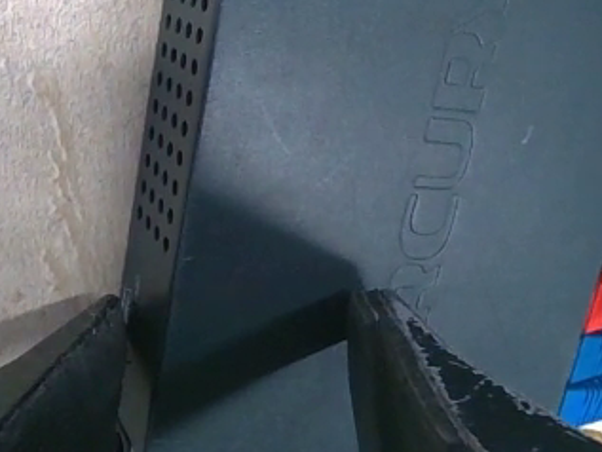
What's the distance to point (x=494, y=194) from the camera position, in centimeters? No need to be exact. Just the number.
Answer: 16
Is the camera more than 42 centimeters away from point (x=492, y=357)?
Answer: no
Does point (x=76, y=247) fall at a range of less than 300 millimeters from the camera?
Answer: yes
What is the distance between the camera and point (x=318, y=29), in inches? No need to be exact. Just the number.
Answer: 5
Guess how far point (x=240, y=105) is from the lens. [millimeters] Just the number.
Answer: 128
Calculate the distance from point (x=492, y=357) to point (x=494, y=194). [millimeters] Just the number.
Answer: 38
